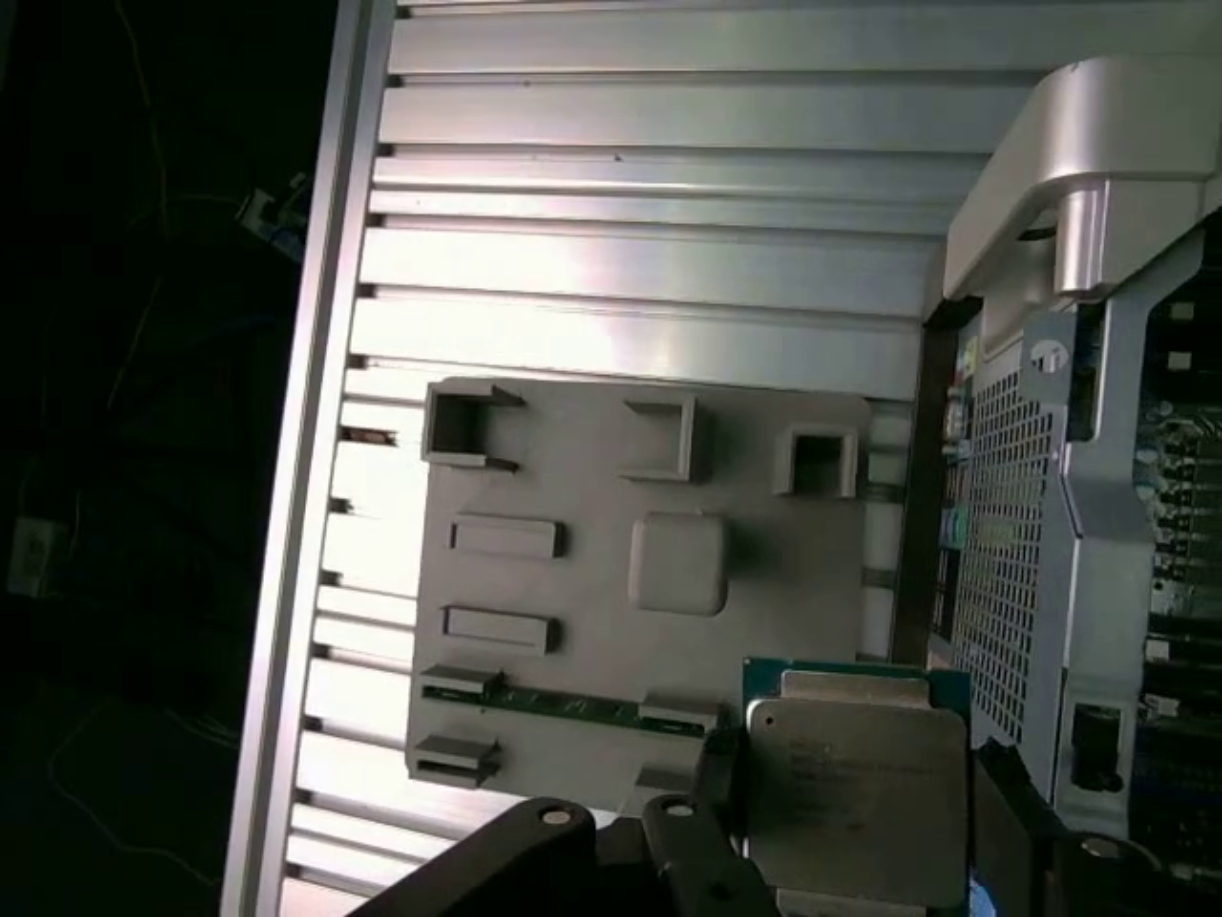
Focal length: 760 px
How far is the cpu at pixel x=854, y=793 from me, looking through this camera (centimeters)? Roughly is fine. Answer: 12 centimeters.
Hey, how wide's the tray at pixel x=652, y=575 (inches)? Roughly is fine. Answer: 8 inches.
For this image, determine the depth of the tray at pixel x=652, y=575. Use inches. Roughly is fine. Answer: 9 inches.
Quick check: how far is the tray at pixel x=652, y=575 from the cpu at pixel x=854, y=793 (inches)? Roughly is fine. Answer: 4 inches.
